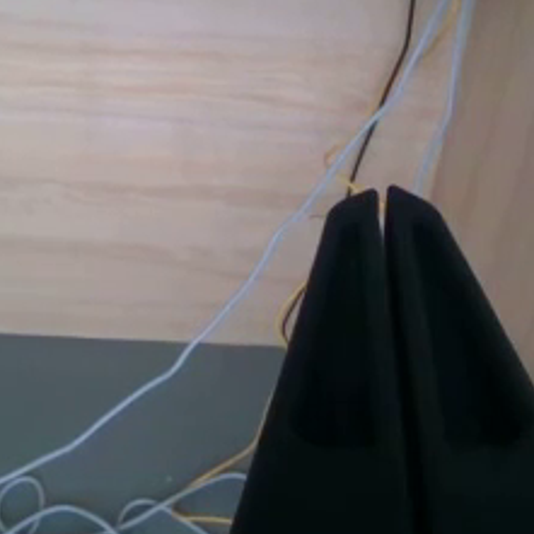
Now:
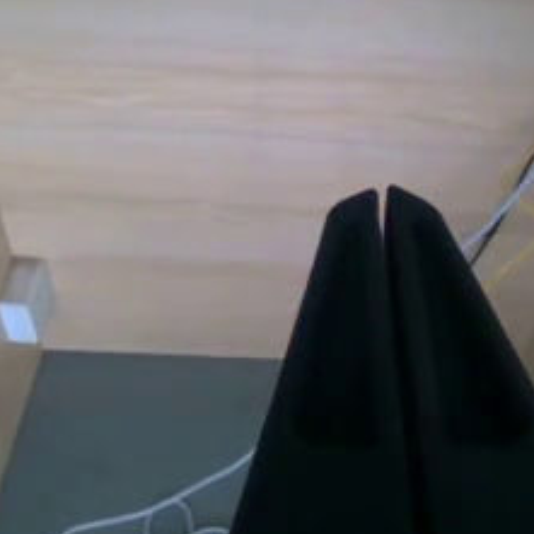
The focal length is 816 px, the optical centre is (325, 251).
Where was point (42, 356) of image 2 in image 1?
out of view
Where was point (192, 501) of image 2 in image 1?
[41, 477]
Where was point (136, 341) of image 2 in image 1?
[10, 323]
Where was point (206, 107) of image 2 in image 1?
[36, 84]
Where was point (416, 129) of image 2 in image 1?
[249, 108]
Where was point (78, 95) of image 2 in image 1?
out of view
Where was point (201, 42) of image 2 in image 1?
[19, 17]
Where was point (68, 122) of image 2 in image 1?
out of view
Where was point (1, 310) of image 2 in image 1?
out of view
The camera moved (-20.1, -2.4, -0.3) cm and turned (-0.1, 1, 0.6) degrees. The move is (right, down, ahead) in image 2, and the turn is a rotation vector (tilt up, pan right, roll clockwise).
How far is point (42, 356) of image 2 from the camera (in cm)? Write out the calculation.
In image 1: out of view, so can't triangulate
Depth by eye ≈ 116.7 cm
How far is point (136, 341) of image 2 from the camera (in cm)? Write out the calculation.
In image 1: (10, 323)
Lens distortion: small
Corrected for the turn = (10, 323) rotated by (0.1, -1, -0.6) degrees = (-6, 325)
Parallax in x = -6 − 136 = -142 px
Pixels from centre = -6 − 325 = -331 px
Depth = (focal length × move right − pixels from centre × move ahead) ÷ parallax = (816 × (-20.1) − (-331) × (-0.3)) ÷ (-142) = (-16401.6 − 99.3) ÷ (-142) = -16500.9 ÷ (-142) = 116.2 cm
